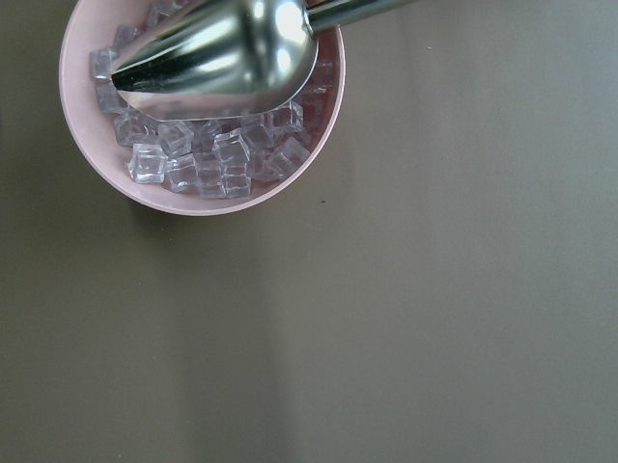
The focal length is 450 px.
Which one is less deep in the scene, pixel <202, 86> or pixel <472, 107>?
pixel <202, 86>
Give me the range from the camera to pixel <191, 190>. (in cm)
35.5
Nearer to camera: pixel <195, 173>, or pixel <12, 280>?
pixel <195, 173>
